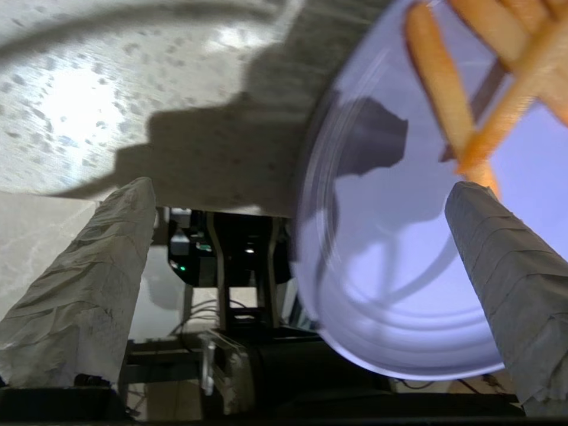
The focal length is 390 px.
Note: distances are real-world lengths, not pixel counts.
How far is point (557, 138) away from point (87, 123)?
0.187m

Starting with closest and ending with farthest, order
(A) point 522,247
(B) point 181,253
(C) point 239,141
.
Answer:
(A) point 522,247, (C) point 239,141, (B) point 181,253

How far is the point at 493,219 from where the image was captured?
106 millimetres

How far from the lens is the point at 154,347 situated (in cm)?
114.1

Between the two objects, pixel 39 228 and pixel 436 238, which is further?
pixel 39 228

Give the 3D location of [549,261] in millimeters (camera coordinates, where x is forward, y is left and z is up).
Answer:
(90, -61, -11)

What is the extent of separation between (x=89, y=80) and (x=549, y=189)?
0.197 metres

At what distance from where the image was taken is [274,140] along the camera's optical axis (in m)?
0.144

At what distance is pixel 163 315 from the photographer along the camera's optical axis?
0.889 metres

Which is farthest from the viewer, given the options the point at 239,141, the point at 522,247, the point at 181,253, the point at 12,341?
the point at 181,253

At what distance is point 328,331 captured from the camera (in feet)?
0.522

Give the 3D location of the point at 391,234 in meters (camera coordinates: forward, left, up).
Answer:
(0.170, -0.047, -0.009)

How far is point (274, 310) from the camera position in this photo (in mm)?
802

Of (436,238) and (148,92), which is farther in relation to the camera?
(436,238)

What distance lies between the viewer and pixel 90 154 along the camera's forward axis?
0.128m

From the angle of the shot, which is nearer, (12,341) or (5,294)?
(12,341)

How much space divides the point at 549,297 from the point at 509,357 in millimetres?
20

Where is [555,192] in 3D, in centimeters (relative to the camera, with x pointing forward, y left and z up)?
(18.3, -12.6, 0.9)

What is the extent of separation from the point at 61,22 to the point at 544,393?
15.3 cm

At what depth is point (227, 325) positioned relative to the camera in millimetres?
754

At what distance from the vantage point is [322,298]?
15.9 cm

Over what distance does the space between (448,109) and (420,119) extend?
0.43 inches

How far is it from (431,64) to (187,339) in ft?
3.821
